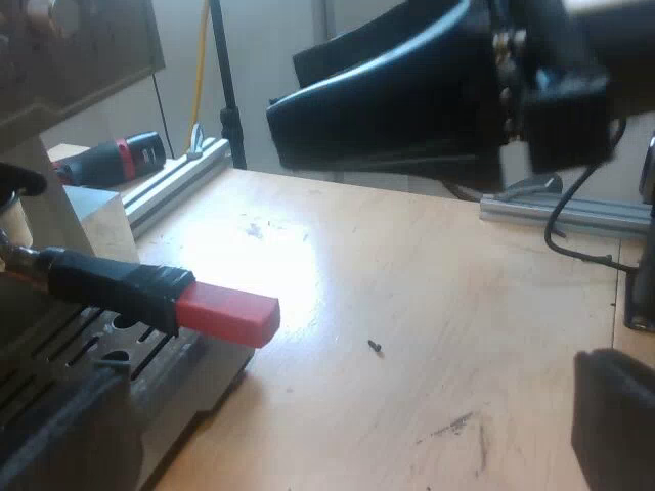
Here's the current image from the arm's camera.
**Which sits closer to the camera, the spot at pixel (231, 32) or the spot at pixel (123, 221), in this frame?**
spot at pixel (123, 221)

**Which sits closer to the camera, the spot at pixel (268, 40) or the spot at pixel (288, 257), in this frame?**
spot at pixel (288, 257)

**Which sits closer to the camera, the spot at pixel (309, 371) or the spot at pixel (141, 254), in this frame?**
spot at pixel (309, 371)

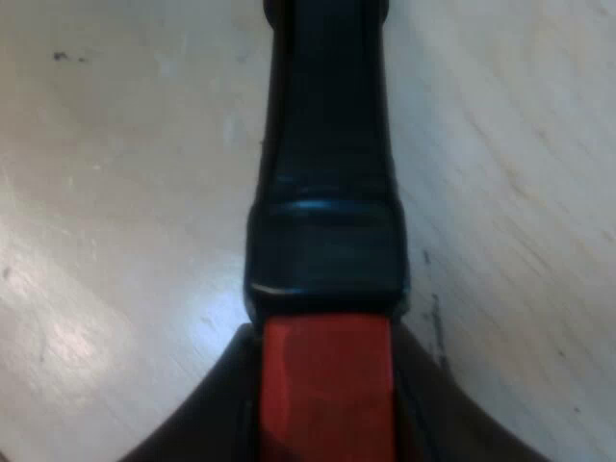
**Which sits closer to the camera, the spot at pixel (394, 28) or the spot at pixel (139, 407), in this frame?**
spot at pixel (139, 407)

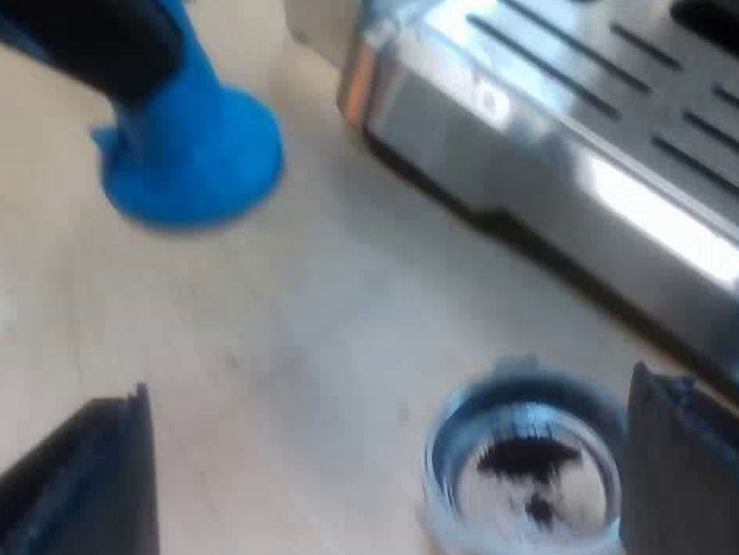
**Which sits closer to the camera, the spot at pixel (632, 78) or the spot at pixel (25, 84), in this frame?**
spot at pixel (632, 78)

